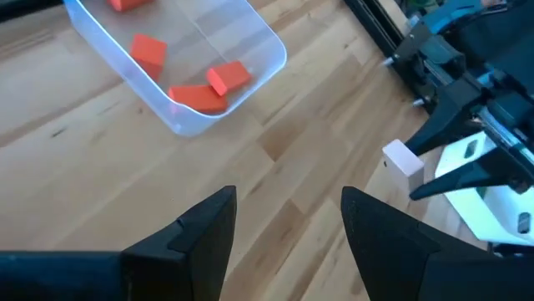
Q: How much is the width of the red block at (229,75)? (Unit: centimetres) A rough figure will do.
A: About 3 cm
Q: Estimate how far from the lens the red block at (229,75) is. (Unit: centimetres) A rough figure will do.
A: About 31 cm
